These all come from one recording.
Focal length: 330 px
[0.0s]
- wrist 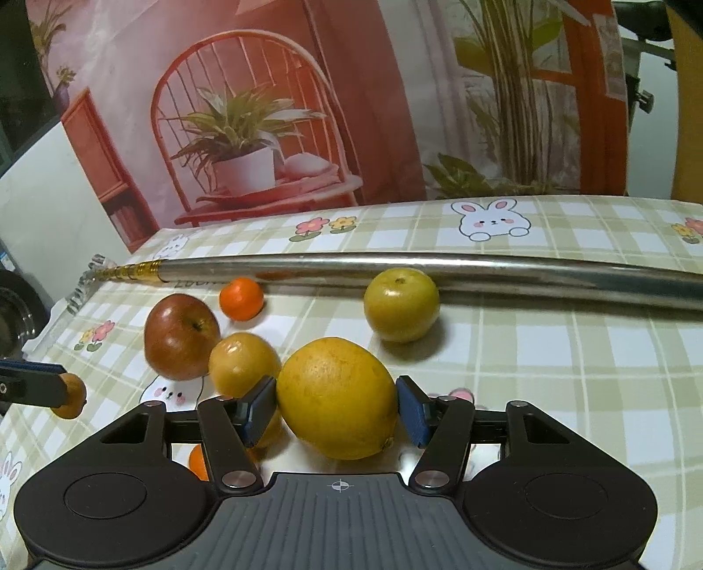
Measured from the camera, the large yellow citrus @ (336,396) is 120 millimeters away.
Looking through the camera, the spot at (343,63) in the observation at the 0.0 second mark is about 413 millimeters away.
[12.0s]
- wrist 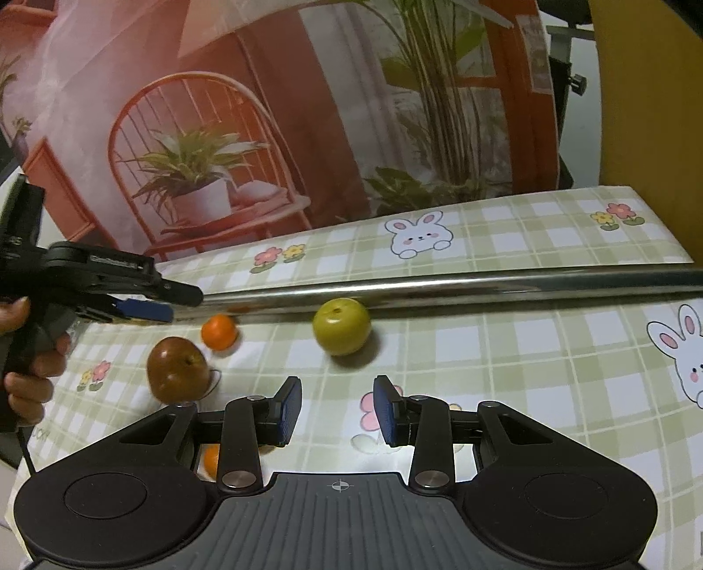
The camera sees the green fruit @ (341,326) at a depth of 253 millimeters.
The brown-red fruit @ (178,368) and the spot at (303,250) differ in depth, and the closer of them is the brown-red fruit @ (178,368).
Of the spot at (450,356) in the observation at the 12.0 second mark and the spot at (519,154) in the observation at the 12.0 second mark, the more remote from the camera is the spot at (519,154) in the observation at the 12.0 second mark.
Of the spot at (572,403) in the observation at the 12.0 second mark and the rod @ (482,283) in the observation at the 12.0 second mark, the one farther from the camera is the rod @ (482,283) in the observation at the 12.0 second mark.
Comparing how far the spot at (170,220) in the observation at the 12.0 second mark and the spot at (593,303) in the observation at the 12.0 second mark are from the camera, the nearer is the spot at (593,303) in the observation at the 12.0 second mark.
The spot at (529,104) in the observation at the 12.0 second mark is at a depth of 411 millimeters.
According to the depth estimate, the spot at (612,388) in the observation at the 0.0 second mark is 133 millimeters from the camera.
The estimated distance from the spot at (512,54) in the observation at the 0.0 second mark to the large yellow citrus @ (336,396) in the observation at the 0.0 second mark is 522 millimeters.
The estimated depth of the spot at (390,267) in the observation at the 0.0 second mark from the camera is 231 millimeters.
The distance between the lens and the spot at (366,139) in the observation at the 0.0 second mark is 505 millimeters.
